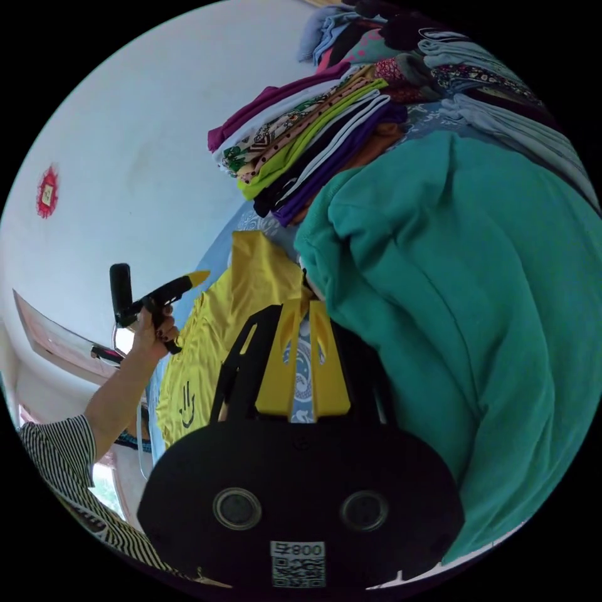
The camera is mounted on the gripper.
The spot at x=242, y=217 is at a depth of 25 inches.
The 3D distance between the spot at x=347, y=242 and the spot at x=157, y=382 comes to 54 inches.
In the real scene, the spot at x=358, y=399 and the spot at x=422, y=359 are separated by 2 inches, point to point.
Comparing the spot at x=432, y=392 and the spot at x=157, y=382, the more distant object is the spot at x=157, y=382.
